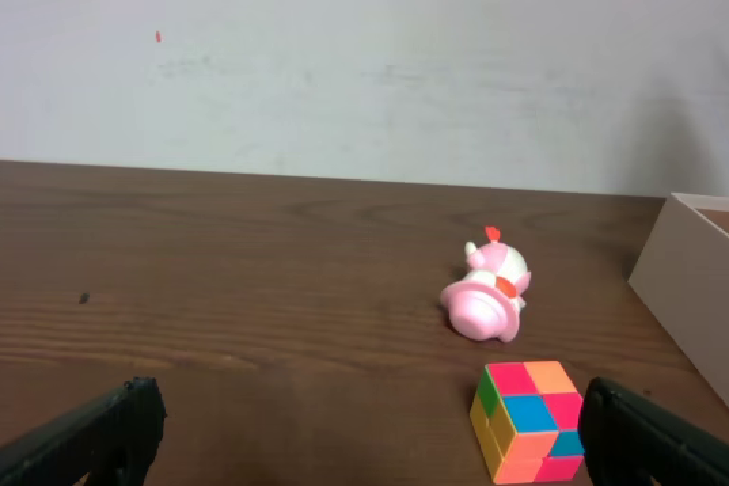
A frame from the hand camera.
### Relative to the white-and-pink duck toy, is the camera's pointing error a leftward one?
a) no
b) yes
b) yes

### With x increasing rightward, is the step dx from the white-and-pink duck toy to the image centre positive?
a) no
b) yes
a) no

